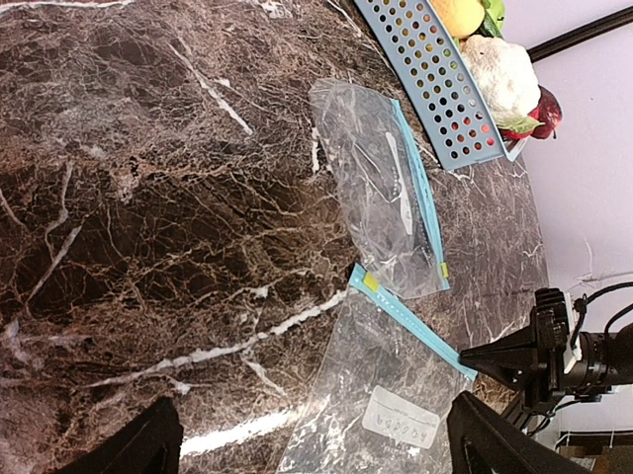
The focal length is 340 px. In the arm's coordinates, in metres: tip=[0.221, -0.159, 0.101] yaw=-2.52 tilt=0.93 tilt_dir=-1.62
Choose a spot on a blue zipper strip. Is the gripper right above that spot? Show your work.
Blue zipper strip: pixel (420, 182)
Where the gripper would land: (202, 379)
Gap right in the picture ≈ 0.203 m
Gap up in the picture ≈ 0.161 m
Picture right, in the arm's axes = (cos(yaw), sin(yaw)) = (cos(-2.52), sin(-2.52)) = (-0.813, -0.582)
Picture up, in the arm's axes = (-sin(yaw), cos(yaw)) = (0.582, -0.813)
Move = gap right × picture right + gap up × picture up = 0.203 × (-0.813, -0.582) + 0.161 × (0.582, -0.813) = (-0.071, -0.249) m
Goal = tip + move = (0.221, -0.159) + (-0.071, -0.249) = (0.150, -0.408) m
Length of the move = √((-0.071)² + (-0.249)²) = 0.259 m
Lined up (within 0.02 m)? 0.259 ≥ 0.02, so no
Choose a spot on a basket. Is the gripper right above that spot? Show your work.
Basket: pixel (420, 49)
Where the gripper would land: (202, 379)
Gap right in the picture ≈ 0.189 m
Gap up in the picture ≈ 0.305 m
Picture right, in the arm's axes = (cos(yaw), sin(yaw)) = (cos(-2.52), sin(-2.52)) = (-0.813, -0.582)
Picture up, in the arm's axes = (-sin(yaw), cos(yaw)) = (0.582, -0.813)
Move = gap right × picture right + gap up × picture up = 0.189 × (-0.813, -0.582) + 0.305 × (0.582, -0.813) = (0.024, -0.358) m
Goal = tip + move = (0.221, -0.159) + (0.024, -0.358) = (0.245, -0.517) m
Length of the move = √(0.024² + (-0.358)²) = 0.359 m
Lined up (within 0.02 m)? 0.359 ≥ 0.02, so no
